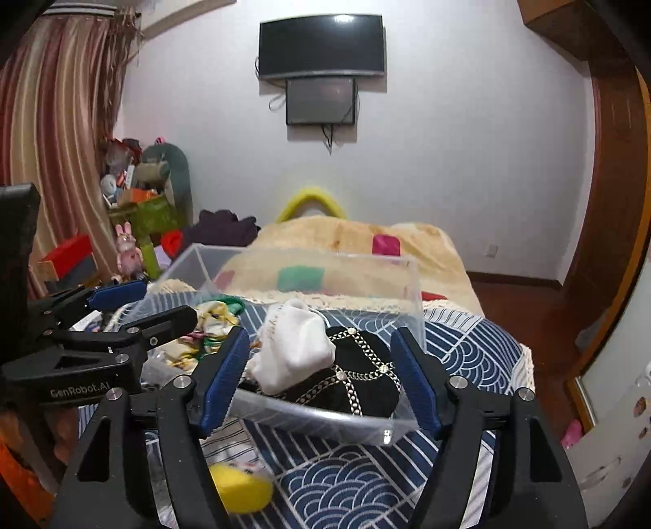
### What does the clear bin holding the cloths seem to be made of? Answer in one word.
Plastic

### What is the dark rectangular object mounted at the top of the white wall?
It is a flat-screen television.

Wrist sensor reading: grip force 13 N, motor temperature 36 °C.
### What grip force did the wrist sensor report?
13 N

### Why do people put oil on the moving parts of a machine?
Oil reduces friction and wear so the parts move smoothly.

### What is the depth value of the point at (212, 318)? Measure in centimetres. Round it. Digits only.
20

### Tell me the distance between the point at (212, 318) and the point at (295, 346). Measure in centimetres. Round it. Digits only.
10

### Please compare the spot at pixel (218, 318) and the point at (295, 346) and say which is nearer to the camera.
point at (295, 346)

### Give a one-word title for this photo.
Bedroom

